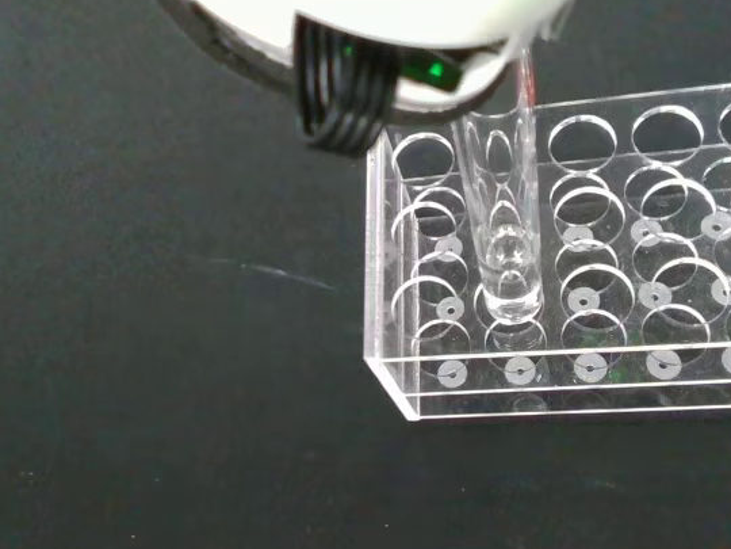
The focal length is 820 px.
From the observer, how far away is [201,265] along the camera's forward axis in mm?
344

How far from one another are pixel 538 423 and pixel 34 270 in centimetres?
22.3

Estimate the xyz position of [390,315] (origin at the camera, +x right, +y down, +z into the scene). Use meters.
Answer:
(0.008, 0.012, 0.250)

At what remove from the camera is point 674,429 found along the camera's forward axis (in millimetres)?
279

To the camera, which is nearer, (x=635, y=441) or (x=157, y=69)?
(x=635, y=441)

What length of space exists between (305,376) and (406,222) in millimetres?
72

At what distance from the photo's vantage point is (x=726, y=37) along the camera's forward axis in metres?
0.333

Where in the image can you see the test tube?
(502, 229)

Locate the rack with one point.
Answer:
(600, 290)

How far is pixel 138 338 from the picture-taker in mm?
337

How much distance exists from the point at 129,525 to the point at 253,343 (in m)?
0.080

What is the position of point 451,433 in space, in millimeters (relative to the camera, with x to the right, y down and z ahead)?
(31, 57, 295)

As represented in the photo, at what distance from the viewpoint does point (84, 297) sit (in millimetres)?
350

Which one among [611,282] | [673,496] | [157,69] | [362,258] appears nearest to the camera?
[673,496]

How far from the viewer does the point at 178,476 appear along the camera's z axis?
0.310m

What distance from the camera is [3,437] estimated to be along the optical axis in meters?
0.332

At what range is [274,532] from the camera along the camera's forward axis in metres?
0.295

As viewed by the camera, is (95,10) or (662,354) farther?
(95,10)

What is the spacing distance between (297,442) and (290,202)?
0.101 m
